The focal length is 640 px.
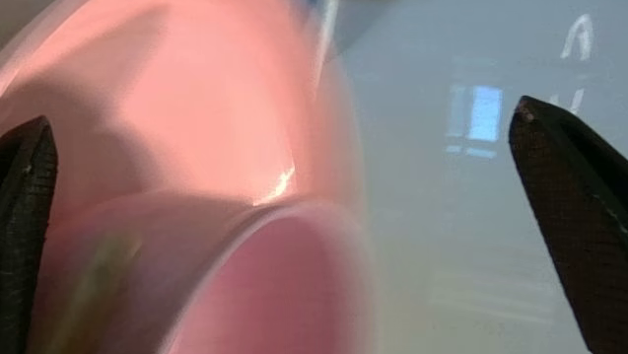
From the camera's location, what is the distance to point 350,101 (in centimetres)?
48.3

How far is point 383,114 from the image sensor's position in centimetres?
47.8

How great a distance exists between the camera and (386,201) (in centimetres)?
46.1

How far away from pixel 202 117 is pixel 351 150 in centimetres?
24.9

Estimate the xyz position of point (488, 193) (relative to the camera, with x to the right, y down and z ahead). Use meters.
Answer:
(0.116, 0.011, 0.458)

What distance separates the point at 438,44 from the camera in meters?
0.49

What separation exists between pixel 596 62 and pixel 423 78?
0.12 m

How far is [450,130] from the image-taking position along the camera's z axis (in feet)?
1.55

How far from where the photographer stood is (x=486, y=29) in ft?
1.61

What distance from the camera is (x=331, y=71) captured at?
491mm

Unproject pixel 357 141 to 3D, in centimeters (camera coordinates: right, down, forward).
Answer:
(2.9, -2.5, 47.4)

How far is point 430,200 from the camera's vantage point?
0.46 m

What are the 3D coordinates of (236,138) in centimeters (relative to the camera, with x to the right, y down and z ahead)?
(-3.1, -1.5, 25.1)

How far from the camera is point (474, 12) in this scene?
1.626 ft

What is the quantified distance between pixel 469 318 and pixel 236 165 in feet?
0.80

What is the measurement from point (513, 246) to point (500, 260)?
0.52 inches

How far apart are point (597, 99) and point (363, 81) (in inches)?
6.26
